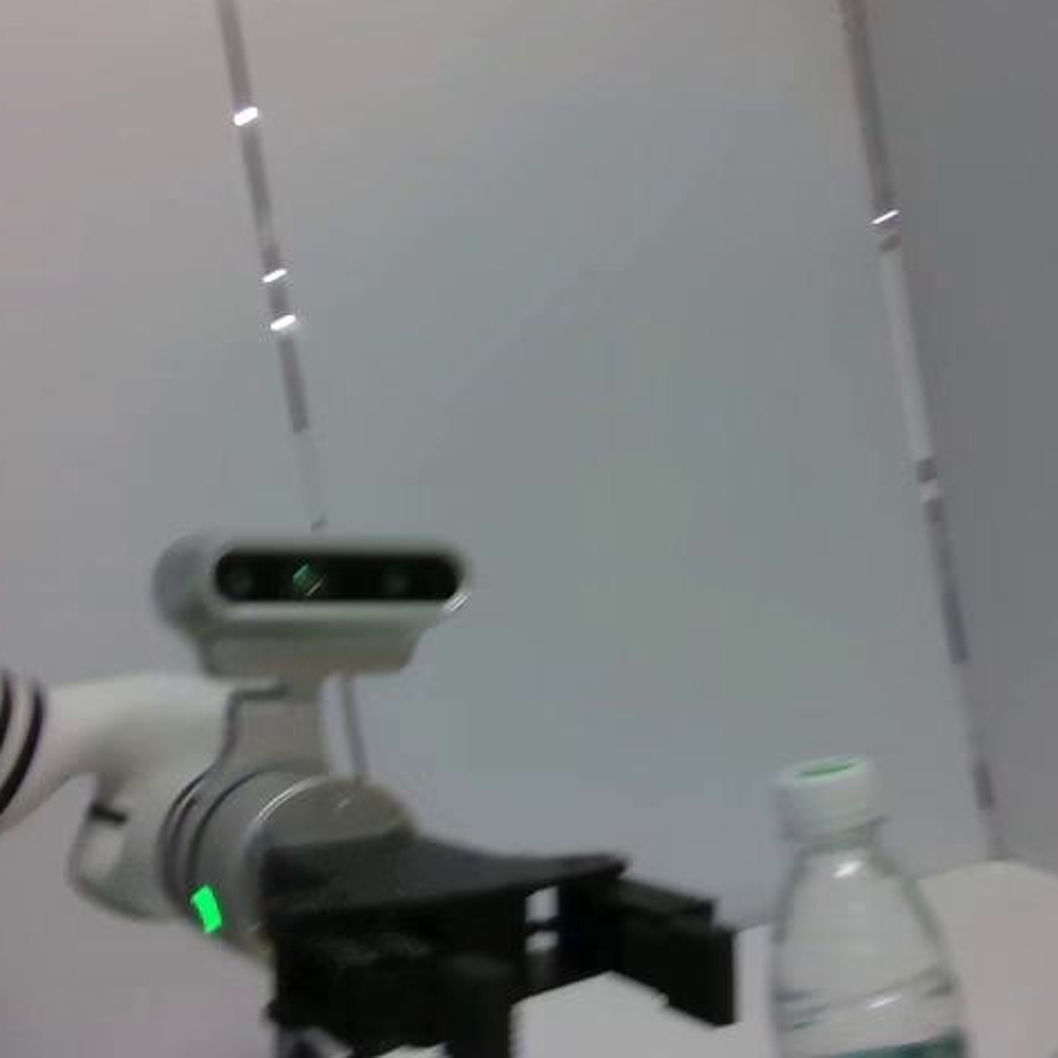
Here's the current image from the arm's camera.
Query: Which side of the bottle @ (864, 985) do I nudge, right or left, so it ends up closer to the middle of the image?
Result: right
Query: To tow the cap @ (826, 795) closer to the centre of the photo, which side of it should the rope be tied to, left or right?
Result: left
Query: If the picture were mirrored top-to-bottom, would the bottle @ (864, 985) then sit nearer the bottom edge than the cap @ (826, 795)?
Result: no
